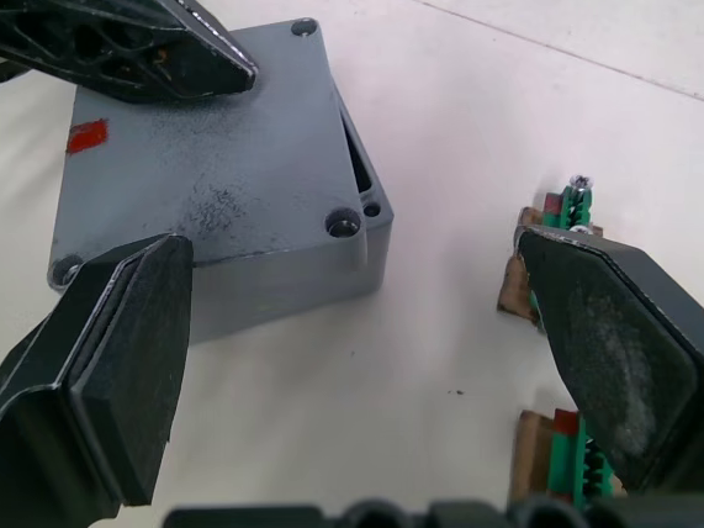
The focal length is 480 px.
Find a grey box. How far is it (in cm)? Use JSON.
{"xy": [261, 175], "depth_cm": 11.3}
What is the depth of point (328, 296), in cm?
14.9
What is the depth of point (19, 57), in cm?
11.2
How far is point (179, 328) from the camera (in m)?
0.090
